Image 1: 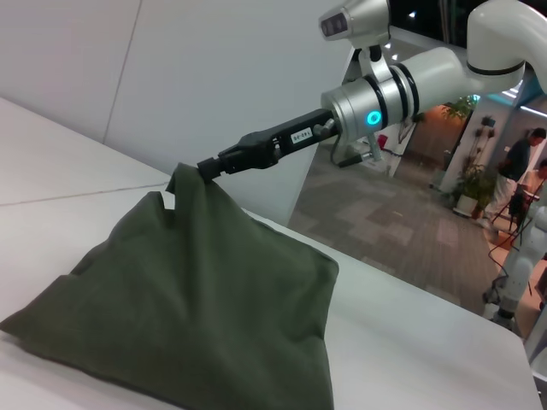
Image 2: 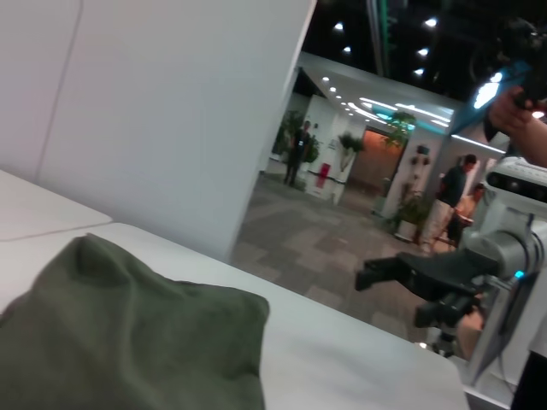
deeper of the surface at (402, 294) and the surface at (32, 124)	The surface at (402, 294)
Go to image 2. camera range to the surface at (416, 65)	21.0 ft
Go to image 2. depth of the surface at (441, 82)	21.2 ft
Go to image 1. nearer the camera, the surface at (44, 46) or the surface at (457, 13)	The surface at (44, 46)
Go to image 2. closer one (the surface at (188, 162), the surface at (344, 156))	The surface at (188, 162)
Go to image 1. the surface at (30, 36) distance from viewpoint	3.3 ft
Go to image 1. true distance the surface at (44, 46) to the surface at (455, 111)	20.5 ft
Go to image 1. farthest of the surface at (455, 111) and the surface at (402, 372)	The surface at (455, 111)
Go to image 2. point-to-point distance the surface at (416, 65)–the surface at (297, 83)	4.8 ft
